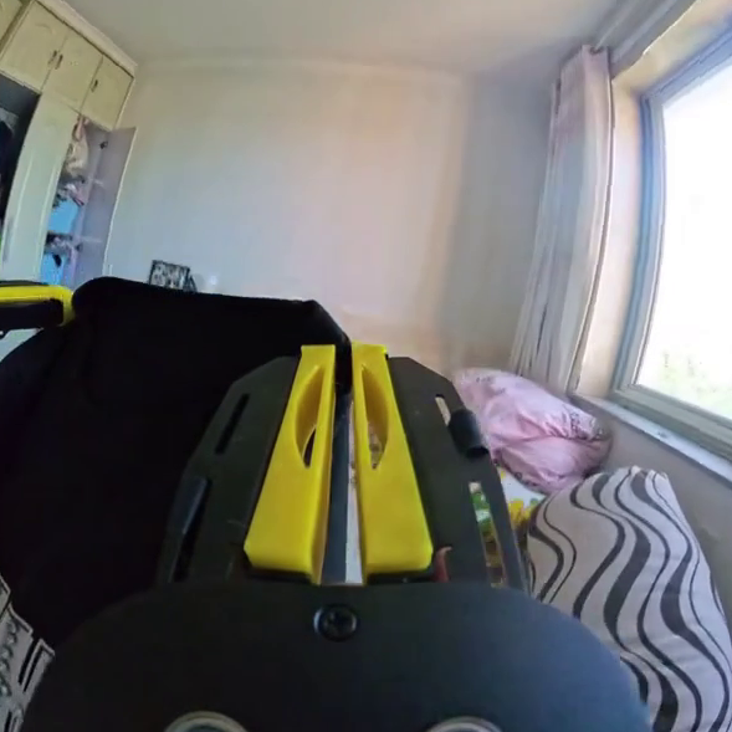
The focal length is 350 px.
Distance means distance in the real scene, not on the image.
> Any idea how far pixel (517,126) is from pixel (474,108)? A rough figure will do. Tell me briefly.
About 0.3m, straight-line.
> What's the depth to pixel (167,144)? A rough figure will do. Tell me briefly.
Roughly 2.2m.
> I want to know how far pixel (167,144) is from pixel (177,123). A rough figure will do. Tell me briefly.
Estimated: 0.2m.
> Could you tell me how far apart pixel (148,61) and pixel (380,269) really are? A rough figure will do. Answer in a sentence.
My estimate is 2.9m.
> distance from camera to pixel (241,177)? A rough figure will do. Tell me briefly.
Roughly 2.2m from the viewpoint.
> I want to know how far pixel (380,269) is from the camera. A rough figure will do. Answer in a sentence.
That's 2.3m.
